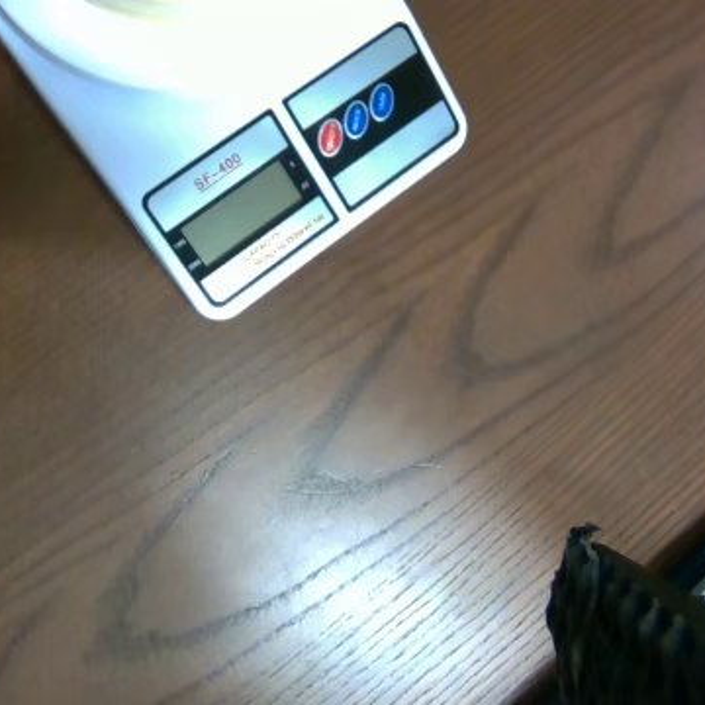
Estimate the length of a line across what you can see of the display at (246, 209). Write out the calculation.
Actual size ≈ 5.1 cm
Edge pixels: (192, 248), (290, 179)
Size in pixels = √((290 − 192)² + (248 − 179)²) = 120 px
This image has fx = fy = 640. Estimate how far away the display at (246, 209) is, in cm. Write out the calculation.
Depth = focal length × actual size / size in pixels = 640 × 5.1 / 120 = 27.2 cm
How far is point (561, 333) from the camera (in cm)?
32.1
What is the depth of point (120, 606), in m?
0.283
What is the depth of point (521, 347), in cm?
31.7
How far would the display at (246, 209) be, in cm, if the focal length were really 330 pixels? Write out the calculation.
Depth = focal length × actual size / size in pixels = 330 × 5.1 / 120 = 14.0 cm
